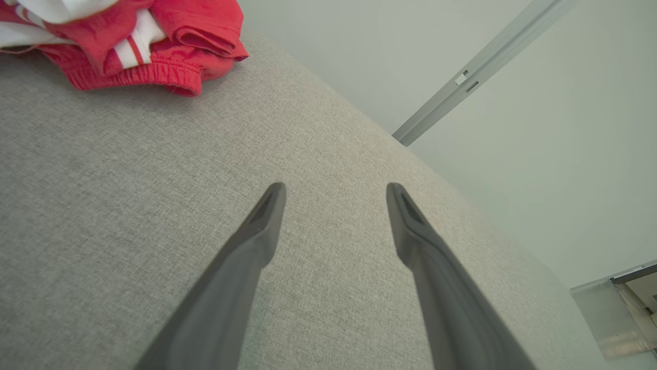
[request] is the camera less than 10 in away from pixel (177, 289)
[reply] Yes.
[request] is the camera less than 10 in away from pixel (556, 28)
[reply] No.
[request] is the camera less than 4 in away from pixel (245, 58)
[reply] No.
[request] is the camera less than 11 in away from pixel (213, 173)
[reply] Yes.
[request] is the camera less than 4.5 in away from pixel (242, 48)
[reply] No.
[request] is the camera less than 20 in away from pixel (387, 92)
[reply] No.
